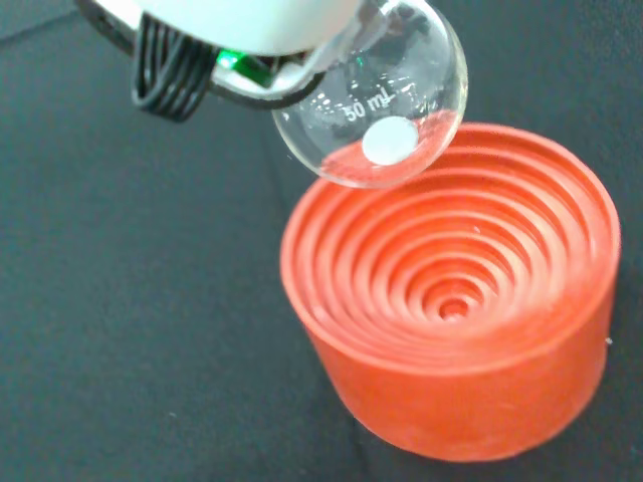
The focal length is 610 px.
### Give the depth of the point at (220, 168) relative to the camera. Round it.
30 centimeters

### Which object lies further away from the lens, the point at (109, 289) or the point at (451, 406)?
the point at (109, 289)

### If you measured straight from the point at (470, 202) to the point at (37, 248) with a ruler, what would you get? Round it.
20 centimeters

### how far is it the point at (451, 406) to the point at (220, 168)
Round it.
18 centimeters

### Which is nearer to the camera, would you say: the point at (37, 248) or the point at (564, 434)?
the point at (564, 434)

### Depth reading at the point at (470, 202)? Round it.
20 centimeters

### Does the point at (406, 302) lie beyond 10 centimeters of the camera? Return a boolean.
true

